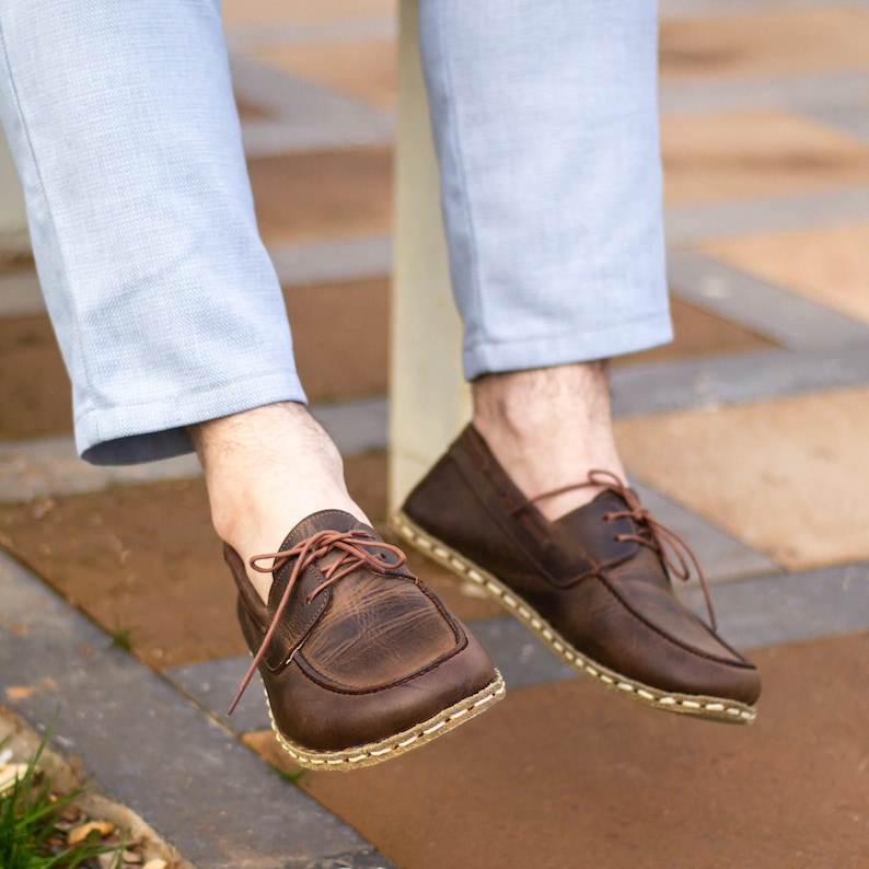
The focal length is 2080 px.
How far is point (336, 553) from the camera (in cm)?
130.9
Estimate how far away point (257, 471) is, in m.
1.331
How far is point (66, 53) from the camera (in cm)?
130.7
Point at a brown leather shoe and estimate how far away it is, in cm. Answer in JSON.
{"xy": [580, 583], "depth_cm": 144.2}
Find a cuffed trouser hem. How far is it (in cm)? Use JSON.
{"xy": [172, 420], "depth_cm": 131.7}
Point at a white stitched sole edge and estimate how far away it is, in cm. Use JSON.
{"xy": [562, 646], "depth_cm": 144.8}
